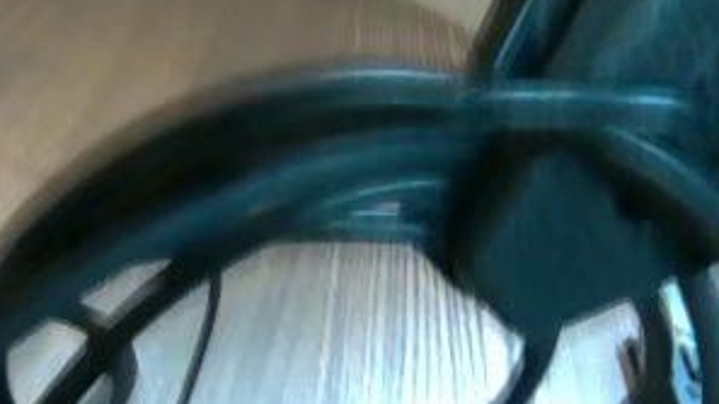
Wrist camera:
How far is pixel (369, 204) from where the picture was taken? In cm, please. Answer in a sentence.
The range from the camera to pixel (369, 204) is 7.8cm.

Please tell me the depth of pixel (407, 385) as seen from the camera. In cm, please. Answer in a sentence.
From the lens, pixel (407, 385) is about 42.9cm away.

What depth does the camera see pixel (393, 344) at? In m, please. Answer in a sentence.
The distance from the camera to pixel (393, 344) is 0.447m.

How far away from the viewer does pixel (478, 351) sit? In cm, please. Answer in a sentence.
Pixel (478, 351) is at a depth of 48.2cm.

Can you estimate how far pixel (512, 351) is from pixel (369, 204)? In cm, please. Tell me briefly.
Straight-line distance, pixel (369, 204) to pixel (512, 351): 43.9cm.

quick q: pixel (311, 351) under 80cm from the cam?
Yes.

